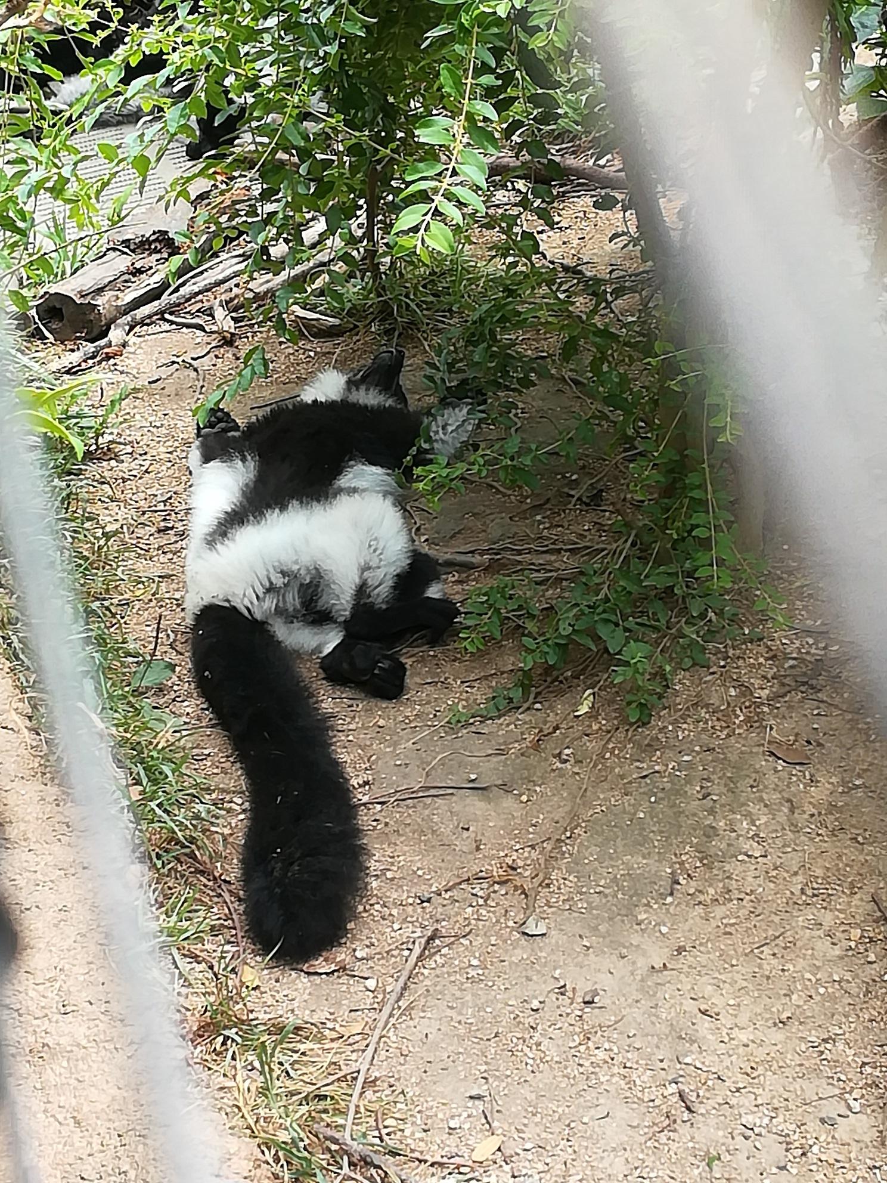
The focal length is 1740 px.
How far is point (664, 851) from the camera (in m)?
2.076
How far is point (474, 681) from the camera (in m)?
2.378
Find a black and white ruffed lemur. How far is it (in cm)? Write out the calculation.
Pixel: (313, 600)
Edge pixels: (285, 960), (323, 372)
Size in the image = √((323 - 285)² + (960 - 372)²) = 589 px
Real size ≈ 84.2 cm
Depth = focal length × real size / size in the image = 1740 × 84.2 / 589 = 248.7 cm
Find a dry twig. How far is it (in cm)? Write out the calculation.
Pixel: (384, 1024)
Edge pixels: (344, 1135), (432, 929)
Size in the image = √((432 - 344)² + (1135 - 929)²) = 224 px
Real size ≈ 25.6 cm
Depth = focal length × real size / size in the image = 1740 × 25.6 / 224 = 198.9 cm
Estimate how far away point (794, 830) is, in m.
2.056
